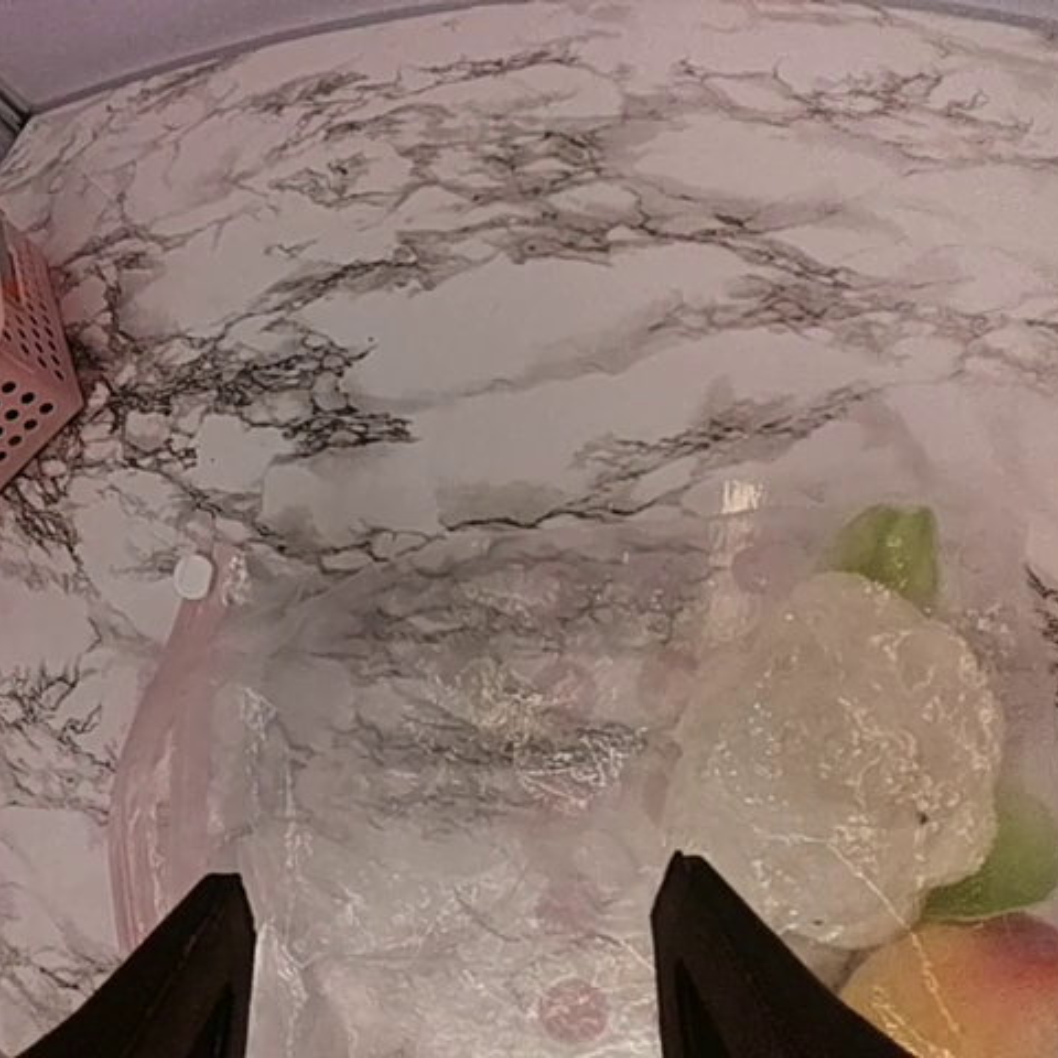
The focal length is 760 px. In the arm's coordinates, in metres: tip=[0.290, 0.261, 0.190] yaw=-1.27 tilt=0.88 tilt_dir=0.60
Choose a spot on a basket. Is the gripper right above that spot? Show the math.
Basket: pixel (16, 397)
Spot straight below the gripper: (614, 836)
Gap right in the image ~ -0.304 m
Gap up in the image ~ 0.219 m
Image right, in the arm's axes = (cos(yaw), sin(yaw)) = (cos(-1.27), sin(-1.27)) = (0.296, -0.955)
Image up, in the arm's axes = (-sin(yaw), cos(yaw)) = (0.955, 0.296)
Move = gap right * image right + gap up * image up = -0.304 * (0.296, -0.955) + 0.219 * (0.955, 0.296) = (0.119, 0.355) m
Goal = tip + move = (0.290, 0.261) + (0.119, 0.355) = (0.409, 0.616) m
Length of the move = sqrt(0.119**2 + 0.355**2) = 0.374 m
Lined up (within 0.02 m)? 0.374 >= 0.02, so no
